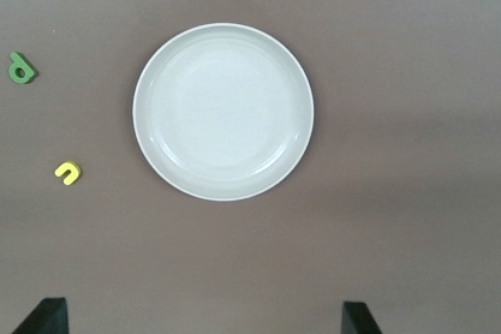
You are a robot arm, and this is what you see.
Is the beige plate seen at 222,112 at a distance of less than 200 millimetres from the tips of the gripper fingers? -> No.
